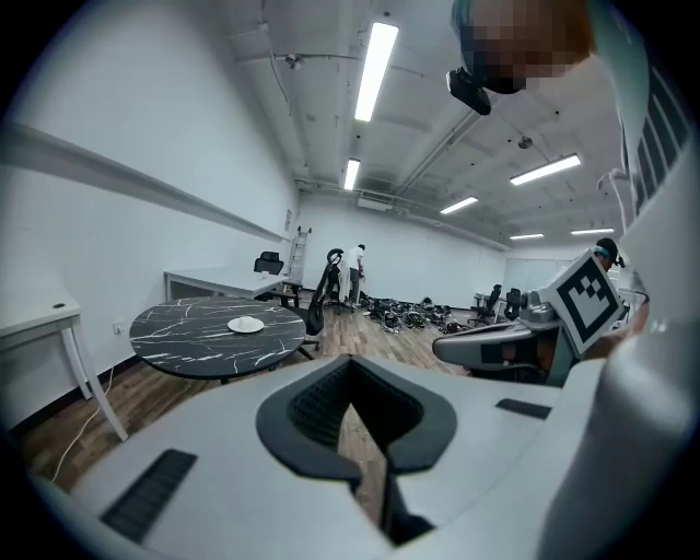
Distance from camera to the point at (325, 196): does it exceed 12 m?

No

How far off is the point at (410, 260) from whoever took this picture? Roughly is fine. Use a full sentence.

The point at (410, 260) is at a depth of 5.0 m.

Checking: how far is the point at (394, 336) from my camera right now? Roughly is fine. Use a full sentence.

Along the camera's viewing axis, the point at (394, 336) is 2.6 m out.

